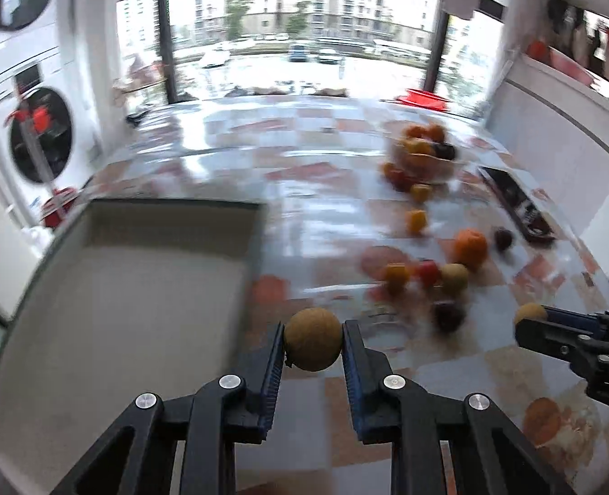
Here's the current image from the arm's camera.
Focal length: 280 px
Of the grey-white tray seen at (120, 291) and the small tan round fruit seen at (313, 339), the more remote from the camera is the grey-white tray.
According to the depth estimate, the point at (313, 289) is 0.22 metres from the camera.
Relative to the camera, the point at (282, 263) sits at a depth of 0.24 metres.
